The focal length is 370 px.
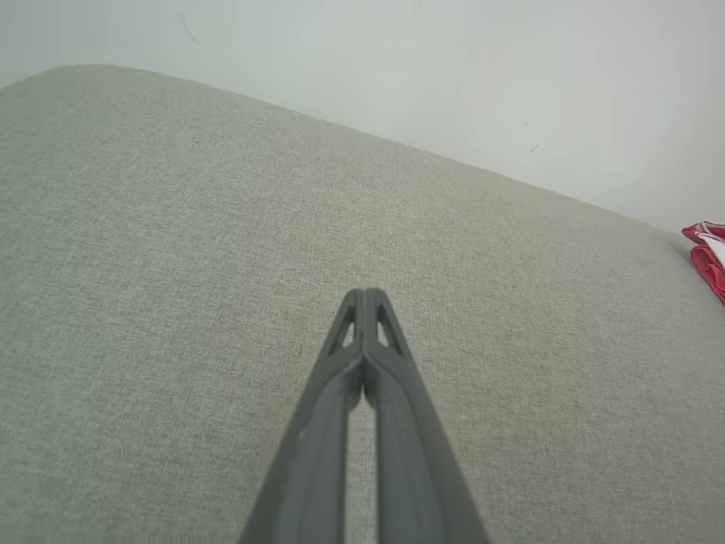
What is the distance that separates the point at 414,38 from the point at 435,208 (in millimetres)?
324

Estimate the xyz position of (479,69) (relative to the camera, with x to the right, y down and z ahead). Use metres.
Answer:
(0.170, -0.293, 0.523)

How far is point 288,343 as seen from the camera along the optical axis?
19.4cm

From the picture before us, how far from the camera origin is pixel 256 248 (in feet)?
0.748

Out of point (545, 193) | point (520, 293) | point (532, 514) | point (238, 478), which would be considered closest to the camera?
point (238, 478)

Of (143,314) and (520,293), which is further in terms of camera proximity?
(520,293)

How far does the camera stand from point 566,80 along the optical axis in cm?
52.9

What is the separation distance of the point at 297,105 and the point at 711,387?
0.578m

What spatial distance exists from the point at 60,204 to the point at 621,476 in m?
0.361

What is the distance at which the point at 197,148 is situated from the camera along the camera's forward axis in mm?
287

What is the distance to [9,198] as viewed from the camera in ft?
0.679

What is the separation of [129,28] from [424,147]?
0.467m

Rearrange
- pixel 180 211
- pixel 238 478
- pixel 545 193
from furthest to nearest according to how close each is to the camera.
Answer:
pixel 545 193, pixel 180 211, pixel 238 478

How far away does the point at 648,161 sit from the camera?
60.9cm

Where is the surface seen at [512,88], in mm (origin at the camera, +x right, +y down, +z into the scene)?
(223, -274, 538)

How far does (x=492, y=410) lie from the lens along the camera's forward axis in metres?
0.202

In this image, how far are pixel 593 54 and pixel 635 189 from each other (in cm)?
26.4

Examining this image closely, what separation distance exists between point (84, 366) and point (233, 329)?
67mm

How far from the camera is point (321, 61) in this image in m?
0.519

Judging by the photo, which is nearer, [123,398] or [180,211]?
[123,398]

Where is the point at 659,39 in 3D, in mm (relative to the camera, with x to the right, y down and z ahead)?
(416, -325, 488)

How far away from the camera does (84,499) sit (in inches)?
5.35

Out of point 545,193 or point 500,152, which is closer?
point 545,193
